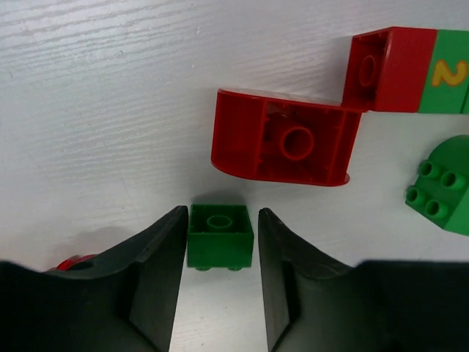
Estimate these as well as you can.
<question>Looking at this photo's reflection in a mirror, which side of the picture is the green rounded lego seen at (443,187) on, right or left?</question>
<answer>left</answer>
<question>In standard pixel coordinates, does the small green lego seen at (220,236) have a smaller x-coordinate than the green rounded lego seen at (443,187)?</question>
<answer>yes</answer>
